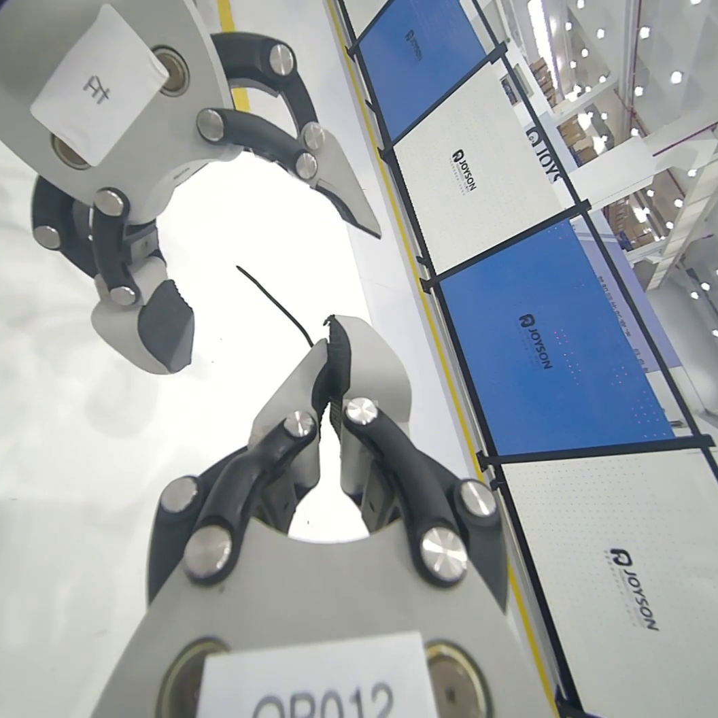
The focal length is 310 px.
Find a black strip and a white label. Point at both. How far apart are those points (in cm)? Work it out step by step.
Black strip: at (649, 445), depth ≈ 163.9 cm
White label: at (105, 81), depth ≈ 8.6 cm
Difference in the image plane ≈ 185.1 cm
Depth difference = 163.9 - 8.6 = 155.3 cm
Distance = √(difference in the image plane² + depth difference²) = √(185.1² + 155.3²) = 241.6 cm
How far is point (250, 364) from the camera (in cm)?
33.8
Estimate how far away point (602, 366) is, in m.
1.78
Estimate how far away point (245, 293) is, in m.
0.37
